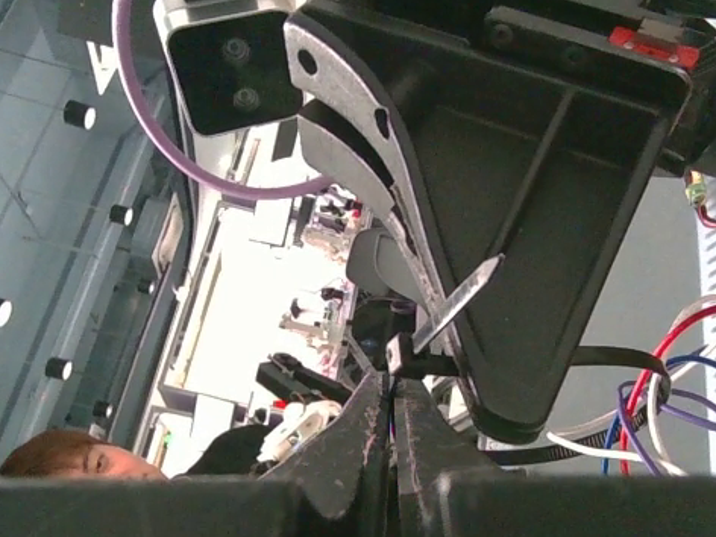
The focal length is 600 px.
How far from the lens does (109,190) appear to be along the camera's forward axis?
480.4cm

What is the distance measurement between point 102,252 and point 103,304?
1.378ft

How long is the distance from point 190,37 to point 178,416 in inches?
139.43

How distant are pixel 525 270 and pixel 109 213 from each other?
4.944m

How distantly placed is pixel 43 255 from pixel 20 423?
3.975 feet

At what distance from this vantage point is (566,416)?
1.943 ft

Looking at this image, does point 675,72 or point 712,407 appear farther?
point 712,407

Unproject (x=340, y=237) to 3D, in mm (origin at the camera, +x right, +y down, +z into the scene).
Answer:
(-100, -184, 3652)

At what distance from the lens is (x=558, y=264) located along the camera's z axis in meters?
0.125

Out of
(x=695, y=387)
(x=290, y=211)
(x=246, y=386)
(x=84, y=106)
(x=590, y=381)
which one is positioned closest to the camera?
(x=695, y=387)

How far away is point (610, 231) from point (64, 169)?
5055 millimetres

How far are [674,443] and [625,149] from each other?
1.172ft

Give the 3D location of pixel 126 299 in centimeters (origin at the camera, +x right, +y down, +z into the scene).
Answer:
(-180.2, 25.0, 477.1)

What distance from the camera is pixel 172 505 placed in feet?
0.106

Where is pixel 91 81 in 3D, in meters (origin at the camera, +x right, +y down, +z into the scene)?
(-2.026, -1.424, 4.772)

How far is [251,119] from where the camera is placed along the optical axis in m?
0.214

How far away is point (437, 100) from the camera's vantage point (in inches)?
5.97

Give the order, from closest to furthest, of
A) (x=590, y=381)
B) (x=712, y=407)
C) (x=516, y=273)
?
(x=516, y=273) → (x=712, y=407) → (x=590, y=381)

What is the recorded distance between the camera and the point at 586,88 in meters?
0.135

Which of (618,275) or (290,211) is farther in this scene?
(290,211)

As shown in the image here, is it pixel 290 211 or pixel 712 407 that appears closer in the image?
pixel 712 407

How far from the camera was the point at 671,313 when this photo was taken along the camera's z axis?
0.458m

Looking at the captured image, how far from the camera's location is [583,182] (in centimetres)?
13.7
